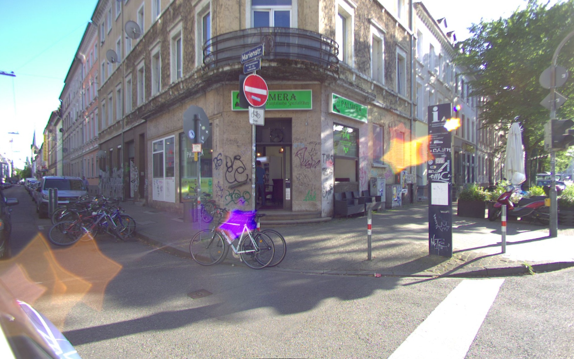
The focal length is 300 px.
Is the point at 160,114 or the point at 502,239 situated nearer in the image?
the point at 502,239

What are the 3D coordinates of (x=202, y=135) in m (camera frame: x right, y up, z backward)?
(-2.00, 1.05, -7.47)

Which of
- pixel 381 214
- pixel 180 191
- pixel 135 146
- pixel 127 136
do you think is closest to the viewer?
pixel 381 214

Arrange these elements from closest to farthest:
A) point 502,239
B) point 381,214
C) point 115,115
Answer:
point 502,239 < point 381,214 < point 115,115

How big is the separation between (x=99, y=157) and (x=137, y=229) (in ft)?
52.7

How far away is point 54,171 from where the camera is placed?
2342 inches

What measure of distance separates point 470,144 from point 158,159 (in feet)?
87.5

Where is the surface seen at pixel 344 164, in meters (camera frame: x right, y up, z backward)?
(2.42, 0.55, -11.68)

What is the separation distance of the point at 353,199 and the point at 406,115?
6.94 meters

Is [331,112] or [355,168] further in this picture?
[355,168]

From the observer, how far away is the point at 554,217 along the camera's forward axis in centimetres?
931

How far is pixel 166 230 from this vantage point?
29.6ft

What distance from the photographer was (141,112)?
1609cm

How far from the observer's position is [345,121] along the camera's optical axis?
10472mm

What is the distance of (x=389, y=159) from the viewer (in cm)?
1357

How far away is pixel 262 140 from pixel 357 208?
3815mm

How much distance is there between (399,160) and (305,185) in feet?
24.7

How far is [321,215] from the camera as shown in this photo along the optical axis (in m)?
9.34

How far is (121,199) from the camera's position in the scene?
18917mm

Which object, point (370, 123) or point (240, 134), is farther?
point (370, 123)

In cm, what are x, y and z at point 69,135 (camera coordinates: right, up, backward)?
(-2963, 582, -4146)

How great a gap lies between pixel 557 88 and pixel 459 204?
9.12 m

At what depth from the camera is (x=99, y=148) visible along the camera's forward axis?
24894mm
